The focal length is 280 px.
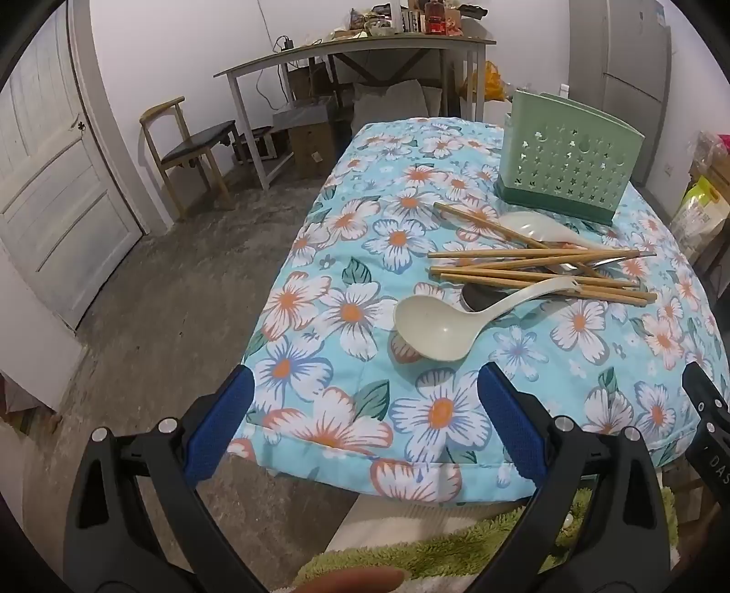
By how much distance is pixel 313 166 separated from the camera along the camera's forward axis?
1.402 m

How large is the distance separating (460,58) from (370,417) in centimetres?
238.2

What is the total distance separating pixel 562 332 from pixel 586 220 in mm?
199

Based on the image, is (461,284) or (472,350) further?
(461,284)

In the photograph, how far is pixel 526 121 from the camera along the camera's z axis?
0.720 ft

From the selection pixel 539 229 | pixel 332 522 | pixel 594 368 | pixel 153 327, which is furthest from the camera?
pixel 153 327

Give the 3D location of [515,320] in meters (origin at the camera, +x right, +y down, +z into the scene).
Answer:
(0.115, 0.023, 0.195)

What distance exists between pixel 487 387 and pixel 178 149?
1618 millimetres

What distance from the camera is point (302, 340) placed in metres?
0.201

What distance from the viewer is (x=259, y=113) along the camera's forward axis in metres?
1.763

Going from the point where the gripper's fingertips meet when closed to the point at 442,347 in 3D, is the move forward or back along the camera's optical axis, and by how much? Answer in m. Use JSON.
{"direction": "forward", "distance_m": 0.041}

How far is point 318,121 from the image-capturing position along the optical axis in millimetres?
1207

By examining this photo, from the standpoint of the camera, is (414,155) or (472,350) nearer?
(472,350)

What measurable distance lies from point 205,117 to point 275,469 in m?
2.006

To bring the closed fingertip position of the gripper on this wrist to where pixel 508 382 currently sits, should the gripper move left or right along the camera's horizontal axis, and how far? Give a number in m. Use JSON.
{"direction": "right", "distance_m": 0.052}

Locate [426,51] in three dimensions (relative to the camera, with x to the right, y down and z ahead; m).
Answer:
(0.387, -1.541, 1.297)

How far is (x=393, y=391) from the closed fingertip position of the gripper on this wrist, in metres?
0.054

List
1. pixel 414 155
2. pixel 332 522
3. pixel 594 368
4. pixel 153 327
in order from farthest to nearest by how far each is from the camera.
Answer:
pixel 153 327 → pixel 332 522 → pixel 414 155 → pixel 594 368

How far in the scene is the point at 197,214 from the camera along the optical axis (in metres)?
1.382

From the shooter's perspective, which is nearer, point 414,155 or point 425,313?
point 425,313

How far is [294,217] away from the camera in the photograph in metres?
1.199

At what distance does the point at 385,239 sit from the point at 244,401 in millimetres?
192

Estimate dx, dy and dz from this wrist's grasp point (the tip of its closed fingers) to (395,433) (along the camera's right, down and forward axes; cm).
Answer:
(1.7, 5.0, 2.2)

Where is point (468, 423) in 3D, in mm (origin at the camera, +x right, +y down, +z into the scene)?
(62, 81, 151)

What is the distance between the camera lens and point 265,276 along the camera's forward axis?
3.167 ft

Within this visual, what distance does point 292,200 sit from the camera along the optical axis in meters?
1.298

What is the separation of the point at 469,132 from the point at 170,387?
1.025m
